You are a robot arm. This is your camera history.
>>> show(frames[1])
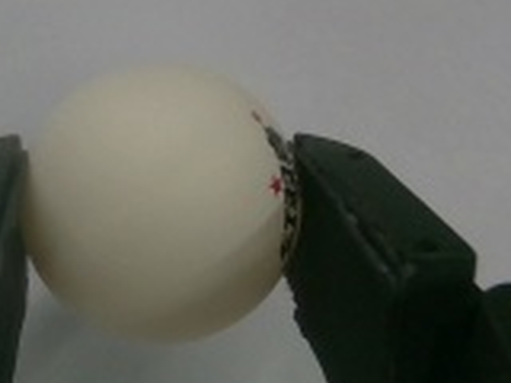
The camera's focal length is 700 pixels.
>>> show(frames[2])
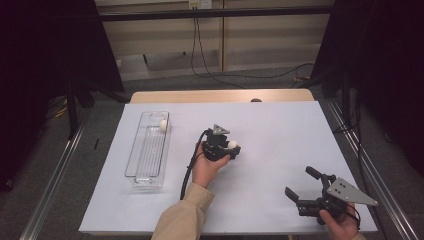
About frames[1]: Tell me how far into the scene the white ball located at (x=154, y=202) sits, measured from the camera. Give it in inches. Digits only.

2.8

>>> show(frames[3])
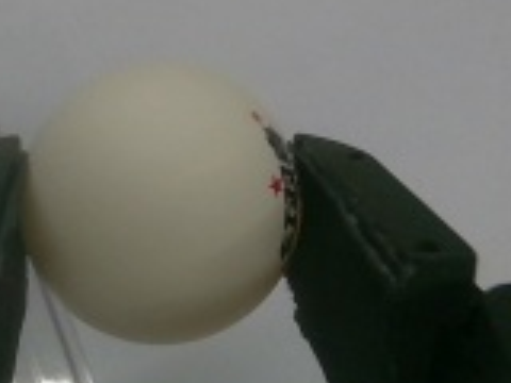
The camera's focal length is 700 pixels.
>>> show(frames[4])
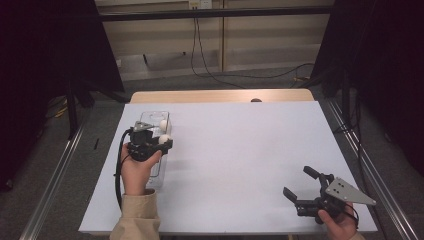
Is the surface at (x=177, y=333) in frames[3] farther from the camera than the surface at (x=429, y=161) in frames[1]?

no

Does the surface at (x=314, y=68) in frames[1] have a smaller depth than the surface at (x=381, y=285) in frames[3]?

no

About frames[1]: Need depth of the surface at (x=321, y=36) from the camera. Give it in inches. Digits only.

8.0

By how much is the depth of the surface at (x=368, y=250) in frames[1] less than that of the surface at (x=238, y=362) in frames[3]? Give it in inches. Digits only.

5.2

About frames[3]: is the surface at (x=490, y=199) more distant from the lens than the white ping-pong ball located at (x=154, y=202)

yes

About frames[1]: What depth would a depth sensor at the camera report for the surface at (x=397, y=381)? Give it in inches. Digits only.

2.9

